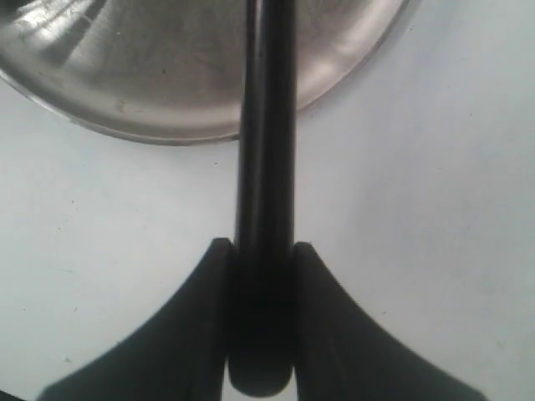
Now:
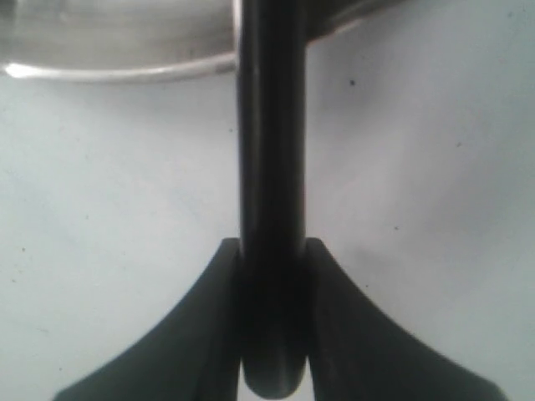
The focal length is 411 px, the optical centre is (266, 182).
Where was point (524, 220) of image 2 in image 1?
[352, 170]
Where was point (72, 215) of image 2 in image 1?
[120, 197]
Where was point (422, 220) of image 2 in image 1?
[307, 177]
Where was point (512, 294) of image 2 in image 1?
[358, 213]
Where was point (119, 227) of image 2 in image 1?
[147, 202]
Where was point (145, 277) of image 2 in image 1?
[160, 235]
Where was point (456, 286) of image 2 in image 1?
[331, 213]
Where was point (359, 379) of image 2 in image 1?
on the gripper
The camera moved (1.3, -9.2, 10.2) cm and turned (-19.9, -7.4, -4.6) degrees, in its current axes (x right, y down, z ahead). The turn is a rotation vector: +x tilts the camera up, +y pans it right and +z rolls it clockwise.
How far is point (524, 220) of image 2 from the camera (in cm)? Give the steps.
Same point in image 1: (352, 170)
Lens distortion: small
Corrected for the turn = (352, 170) rotated by (19.9, 7.4, 4.6) degrees = (425, 26)
Shift in y = 26 - 220 = -194 px
Pixels from centre = 26 - 182 = -156 px
Depth = (focal length · move down - pixels from centre · move ahead) / shift = (411 · (-9.2) - (-156) · 10.2) / (-194) = (-3781.2 - (-1591.2)) / (-194) = -2190 / (-194) = 11.3 cm
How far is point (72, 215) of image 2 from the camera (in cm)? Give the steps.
Same point in image 1: (120, 197)
Lens distortion: small
Corrected for the turn = (120, 197) rotated by (19.9, 7.4, 4.6) degrees = (177, 42)
Shift in y = 42 - 215 = -173 px
Pixels from centre = 42 - 182 = -140 px
Depth = (focal length · move down - pixels from centre · move ahead) / shift = (411 · (-9.2) - (-140) · 10.2) / (-173) = (-3781.2 - (-1428)) / (-173) = -2353.2 / (-173) = 13.6 cm
